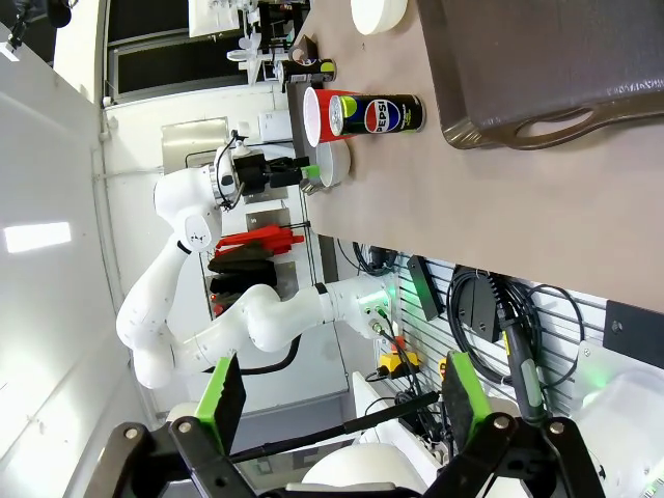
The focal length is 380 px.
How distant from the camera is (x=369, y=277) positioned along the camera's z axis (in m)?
1.03

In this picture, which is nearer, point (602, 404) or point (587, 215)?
point (587, 215)

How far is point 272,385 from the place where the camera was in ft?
15.01

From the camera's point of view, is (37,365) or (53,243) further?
(53,243)

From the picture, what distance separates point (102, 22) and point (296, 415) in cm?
561.2

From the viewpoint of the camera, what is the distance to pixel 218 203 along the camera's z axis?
0.72 metres

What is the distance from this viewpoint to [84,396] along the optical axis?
8.082 ft

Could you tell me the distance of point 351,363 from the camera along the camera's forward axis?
4.55m

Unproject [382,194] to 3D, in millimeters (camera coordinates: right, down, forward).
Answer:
(84, -106, 631)

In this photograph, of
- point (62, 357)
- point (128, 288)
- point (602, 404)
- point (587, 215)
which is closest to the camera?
point (587, 215)

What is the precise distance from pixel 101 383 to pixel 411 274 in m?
3.29

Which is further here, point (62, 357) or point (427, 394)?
point (62, 357)

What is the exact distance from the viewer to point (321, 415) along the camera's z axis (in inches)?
188.54

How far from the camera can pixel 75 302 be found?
8.862 ft

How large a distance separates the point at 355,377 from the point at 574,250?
43.44 inches

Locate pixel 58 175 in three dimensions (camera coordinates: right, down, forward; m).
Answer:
(-2.362, -0.696, 2.577)

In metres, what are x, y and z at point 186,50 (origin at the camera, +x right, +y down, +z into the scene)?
(-1.813, -2.550, 3.916)

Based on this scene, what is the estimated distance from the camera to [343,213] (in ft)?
2.80

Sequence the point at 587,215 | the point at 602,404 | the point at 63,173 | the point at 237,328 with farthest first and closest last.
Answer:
the point at 63,173 > the point at 237,328 > the point at 602,404 > the point at 587,215

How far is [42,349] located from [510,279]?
108.70 inches

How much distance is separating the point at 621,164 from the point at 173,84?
15.510 ft

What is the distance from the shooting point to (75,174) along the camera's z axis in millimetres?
2949

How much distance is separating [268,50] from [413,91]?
2924 mm
